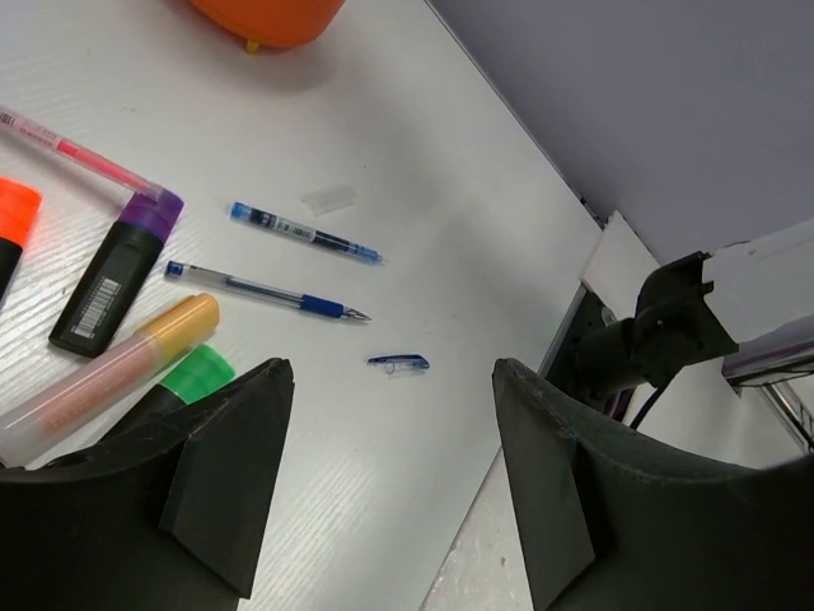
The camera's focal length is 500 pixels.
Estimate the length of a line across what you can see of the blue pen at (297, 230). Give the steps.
Actual span ~ 11.6 cm
Edges: (231, 209), (381, 257)
Span in the image = sqrt((381 - 231)**2 + (257 - 209)**2) = 157 px
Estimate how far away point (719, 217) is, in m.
0.638
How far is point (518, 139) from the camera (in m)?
0.613
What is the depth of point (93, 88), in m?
0.301
